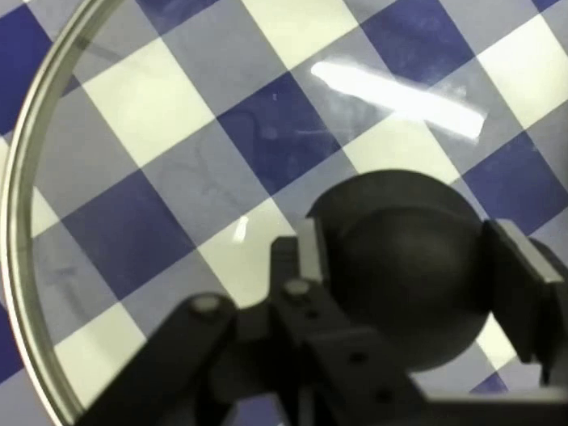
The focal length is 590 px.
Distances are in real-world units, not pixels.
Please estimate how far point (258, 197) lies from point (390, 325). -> Around 13.3 cm.
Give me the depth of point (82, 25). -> Around 21.0 cm.
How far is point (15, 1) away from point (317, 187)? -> Around 15.7 cm.
